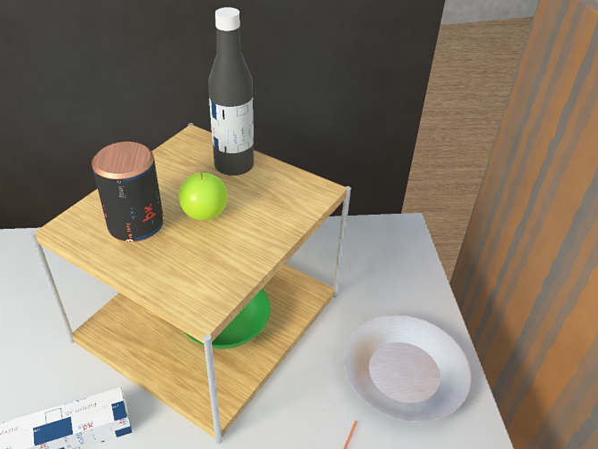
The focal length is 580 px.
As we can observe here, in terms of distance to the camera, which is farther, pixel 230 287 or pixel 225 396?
pixel 225 396

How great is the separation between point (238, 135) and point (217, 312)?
267 mm

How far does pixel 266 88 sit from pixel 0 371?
66.2 cm

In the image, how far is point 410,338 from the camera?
92.7 centimetres

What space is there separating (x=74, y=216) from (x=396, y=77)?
0.651 meters

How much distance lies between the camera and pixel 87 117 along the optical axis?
3.603 feet

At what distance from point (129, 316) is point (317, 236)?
1.236ft

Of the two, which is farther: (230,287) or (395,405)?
(395,405)

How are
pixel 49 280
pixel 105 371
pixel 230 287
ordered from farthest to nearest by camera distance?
pixel 105 371 > pixel 49 280 > pixel 230 287

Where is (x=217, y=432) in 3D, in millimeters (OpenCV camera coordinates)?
(-108, 275, 768)

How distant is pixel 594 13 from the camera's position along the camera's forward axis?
0.773 meters

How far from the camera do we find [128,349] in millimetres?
876

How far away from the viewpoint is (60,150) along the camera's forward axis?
114.1cm

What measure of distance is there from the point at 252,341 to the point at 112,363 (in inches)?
8.34

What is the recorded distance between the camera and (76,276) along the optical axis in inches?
39.47

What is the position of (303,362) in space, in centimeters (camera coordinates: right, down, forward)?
(0.6, 21.0, 89.4)

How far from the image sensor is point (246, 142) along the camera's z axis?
0.826 meters

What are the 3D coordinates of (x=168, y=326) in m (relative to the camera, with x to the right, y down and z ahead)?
(-0.206, 0.161, 0.912)

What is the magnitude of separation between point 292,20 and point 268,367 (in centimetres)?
58.7

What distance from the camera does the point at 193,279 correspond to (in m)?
0.698

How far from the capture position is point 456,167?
2605 mm

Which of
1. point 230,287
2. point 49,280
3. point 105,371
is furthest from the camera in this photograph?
point 105,371
